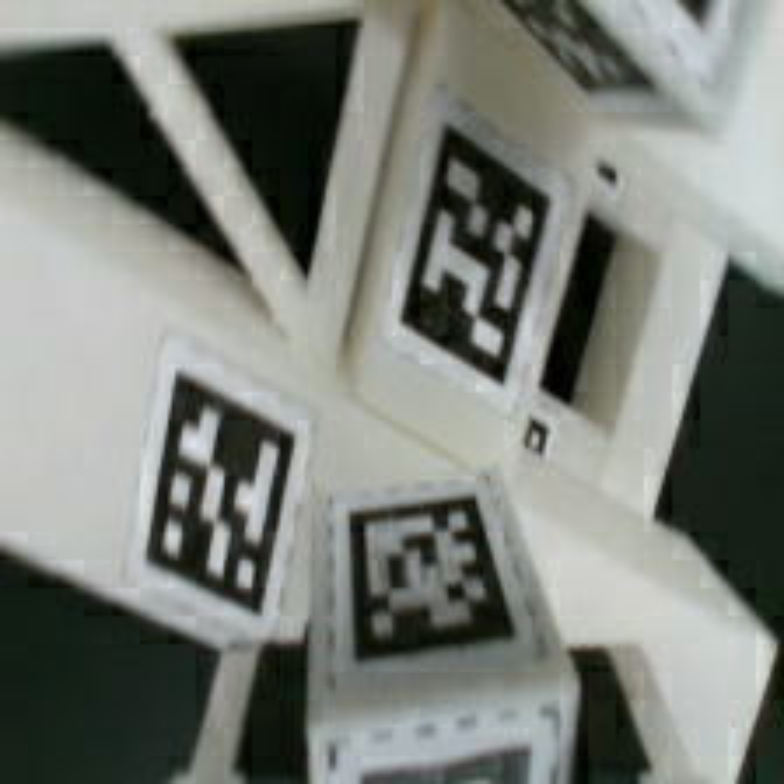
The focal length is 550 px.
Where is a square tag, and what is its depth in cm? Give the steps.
Position in the image: (225, 456)
Opposite edges: (146, 475), (294, 503)
Size in the image = sqrt((294 - 146)^2 + (503 - 475)^2) = 151 px
Physical size ≈ 2.4 cm
Depth = focal length * physical size / size in the image = 550 * 2.4 / 151 = 8.7 cm
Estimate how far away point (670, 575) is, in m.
0.11
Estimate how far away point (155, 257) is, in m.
0.10
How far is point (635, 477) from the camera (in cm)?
18.4
